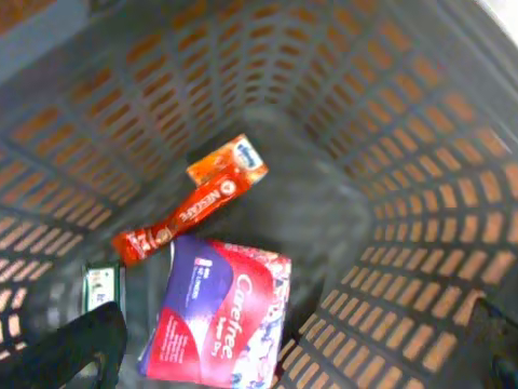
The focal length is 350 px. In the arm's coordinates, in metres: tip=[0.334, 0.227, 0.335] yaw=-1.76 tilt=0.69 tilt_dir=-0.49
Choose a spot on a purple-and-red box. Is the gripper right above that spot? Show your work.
Purple-and-red box: pixel (223, 313)
Where the gripper would land: (234, 278)
Gap right in the picture ≈ -0.009 m
Gap up in the picture ≈ -0.032 m
Picture right, in the arm's axes = (cos(yaw), sin(yaw)) = (cos(-1.76), sin(-1.76)) = (-0.188, -0.982)
Picture up, in the arm's axes = (-sin(yaw), cos(yaw)) = (0.982, -0.188)
Move = gap right * picture right + gap up * picture up = -0.009 * (-0.188, -0.982) + (-0.032) * (0.982, -0.188) = (-0.030, 0.015) m
Goal = tip + move = (0.334, 0.227) + (-0.030, 0.015) = (0.304, 0.242) m
Distance to move = sqrt((-0.030)^2 + 0.015^2) = 0.034 m
Lined up (within 0.02 m)? 0.034 >= 0.02, so no
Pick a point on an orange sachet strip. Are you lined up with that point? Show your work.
Orange sachet strip: pixel (196, 200)
Where the gripper would land: (234, 278)
Gap right in the picture ≈ -0.042 m
Gap up in the picture ≈ 0.079 m
Picture right, in the arm's axes = (cos(yaw), sin(yaw)) = (cos(-1.76), sin(-1.76)) = (-0.188, -0.982)
Picture up, in the arm's axes = (-sin(yaw), cos(yaw)) = (0.982, -0.188)
Move = gap right * picture right + gap up * picture up = -0.042 * (-0.188, -0.982) + 0.079 * (0.982, -0.188) = (0.085, 0.026) m
Goal = tip + move = (0.334, 0.227) + (0.085, 0.026) = (0.419, 0.253) m
Distance to move = sqrt(0.085^2 + 0.026^2) = 0.089 m
Lined up (within 0.02 m)? 0.089 >= 0.02, so no
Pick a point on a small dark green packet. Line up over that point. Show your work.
Small dark green packet: pixel (99, 286)
Where the gripper would land: (234, 278)
Gap right in the picture ≈ -0.129 m
Gap up in the picture ≈ -0.009 m
Picture right, in the arm's axes = (cos(yaw), sin(yaw)) = (cos(-1.76), sin(-1.76)) = (-0.188, -0.982)
Picture up, in the arm's axes = (-sin(yaw), cos(yaw)) = (0.982, -0.188)
Move = gap right * picture right + gap up * picture up = -0.129 * (-0.188, -0.982) + (-0.009) * (0.982, -0.188) = (0.015, 0.128) m
Goal = tip + move = (0.334, 0.227) + (0.015, 0.128) = (0.349, 0.355) m
Distance to move = sqrt(0.015^2 + 0.128^2) = 0.129 m
Lined up before the move (within 0.02 m)? 0.129 >= 0.02, so no
